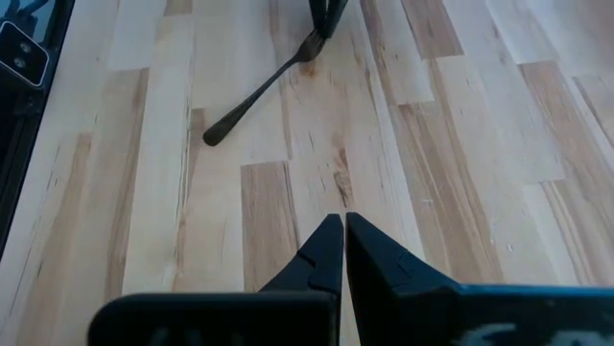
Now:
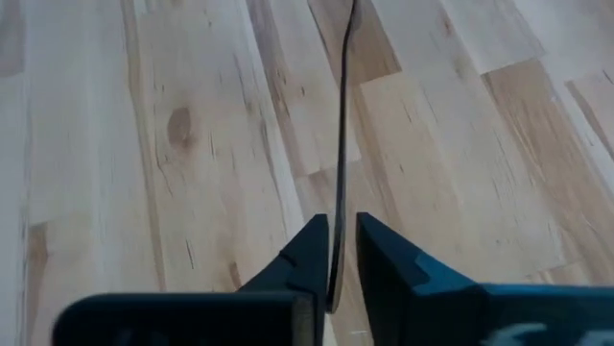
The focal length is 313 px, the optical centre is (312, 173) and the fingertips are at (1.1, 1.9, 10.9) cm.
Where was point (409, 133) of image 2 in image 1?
[469, 92]
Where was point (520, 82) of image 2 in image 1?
[543, 74]
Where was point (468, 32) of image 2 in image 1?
[509, 37]
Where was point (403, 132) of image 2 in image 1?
[463, 90]
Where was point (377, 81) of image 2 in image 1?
[447, 58]
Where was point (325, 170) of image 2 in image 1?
[411, 104]
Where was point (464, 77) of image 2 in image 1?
[506, 64]
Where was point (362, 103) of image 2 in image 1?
[437, 70]
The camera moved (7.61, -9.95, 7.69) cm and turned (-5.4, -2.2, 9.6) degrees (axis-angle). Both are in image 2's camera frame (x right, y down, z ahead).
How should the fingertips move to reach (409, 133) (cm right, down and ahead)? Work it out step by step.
Same point in image 1: (469, 92)
Lens distortion: small
Corrected for the turn = (469, 92) rotated by (5.4, 2.2, -9.6) degrees = (471, 30)
Parallax in y = 30 - 133 = -103 px
Pixels from centre = 30 - 173 = -143 px
Depth = (focal length · move down - pixels from centre · move ahead) / parallax = (313 · (-9.95) - (-143) · 7.69) / (-103) = (-3114.35 - (-1099.67)) / (-103) = -2014.68 / (-103) = 19.6 cm
Right of the camera = (x - centre x) · depth / focal length = (409 - 312) · 19.6 / 313 = 6.1 cm
Down from the camera = (y - centre y) · depth / focal length = (133 - 173) · 19.6 / 313 = -2.5 cm
Offset = (right, down, depth) - fingertips = (6.1, -2.5, 19.6) - (1.1, 1.9, 10.9) = (5.0, -4.4, 8.7) cm
Between the fingers? no
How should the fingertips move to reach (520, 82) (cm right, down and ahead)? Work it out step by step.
Same point in image 1: (543, 74)
Lens distortion: small
Corrected for the turn = (543, 74) rotated by (5.4, 2.2, -9.6) degrees = (548, -5)
Parallax in y = -5 - 82 = -87 px
Pixels from centre = -5 - 173 = -178 px
Depth = (focal length · move down - pixels from centre · move ahead) / parallax = (313 · (-9.95) - (-178) · 7.69) / (-87) = (-3114.35 - (-1368.82)) / (-87) = -1745.53 / (-87) = 20.1 cm
Right of the camera = (x - centre x) · depth / focal length = (520 - 312) · 20.1 / 313 = 13.4 cm
Down from the camera = (y - centre y) · depth / focal length = (82 - 173) · 20.1 / 313 = -5.8 cm
Offset = (right, down, depth) - fingertips = (13.4, -5.8, 20.1) - (1.1, 1.9, 10.9) = (12.3, -7.7, 9.2) cm
Between the fingers? no
